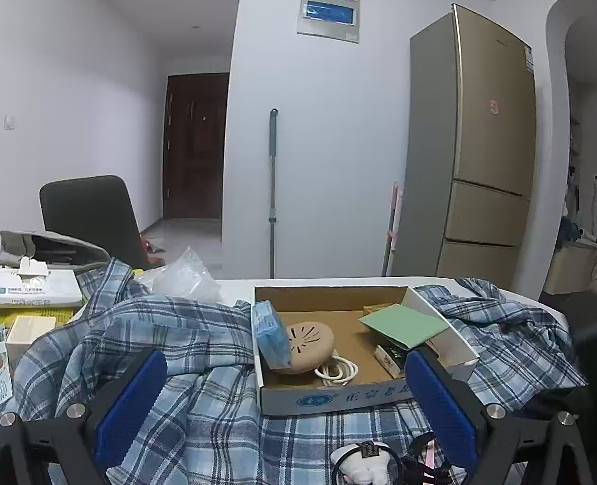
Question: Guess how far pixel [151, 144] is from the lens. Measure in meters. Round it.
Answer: 3.22

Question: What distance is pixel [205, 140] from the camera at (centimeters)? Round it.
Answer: 369

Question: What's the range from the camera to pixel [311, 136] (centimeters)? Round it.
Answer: 138

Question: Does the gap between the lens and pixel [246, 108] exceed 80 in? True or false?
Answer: false

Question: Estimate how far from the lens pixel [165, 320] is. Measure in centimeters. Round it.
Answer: 26

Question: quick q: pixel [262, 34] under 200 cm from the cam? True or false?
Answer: true

